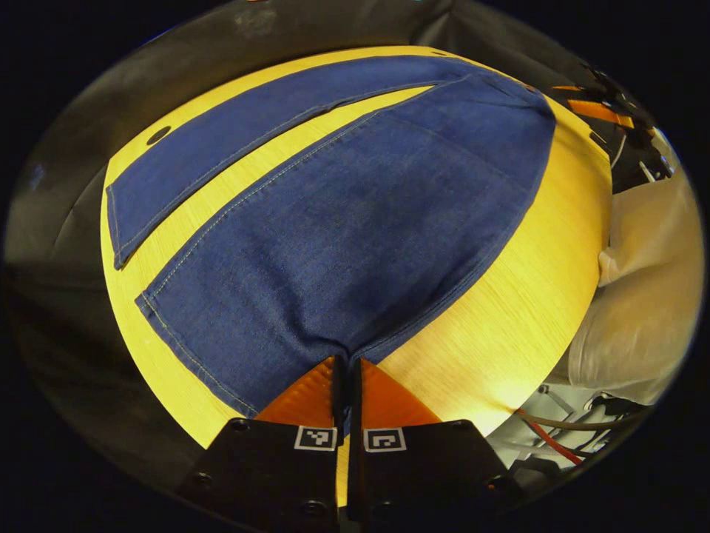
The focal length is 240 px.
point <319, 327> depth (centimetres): 14
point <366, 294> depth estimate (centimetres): 14
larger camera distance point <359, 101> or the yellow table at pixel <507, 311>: point <359, 101>
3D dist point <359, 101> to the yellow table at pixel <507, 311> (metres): 0.28
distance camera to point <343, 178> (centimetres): 17
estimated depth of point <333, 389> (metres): 0.10
